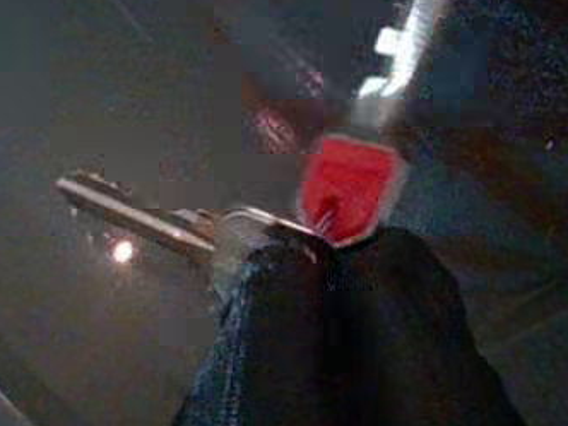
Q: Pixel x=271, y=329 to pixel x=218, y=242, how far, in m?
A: That's roughly 0.035m.
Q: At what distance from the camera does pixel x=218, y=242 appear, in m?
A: The depth is 0.105m.
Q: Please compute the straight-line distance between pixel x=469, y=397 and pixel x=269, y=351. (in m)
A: Just about 0.019m.
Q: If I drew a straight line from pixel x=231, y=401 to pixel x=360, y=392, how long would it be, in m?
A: About 0.013m apart.
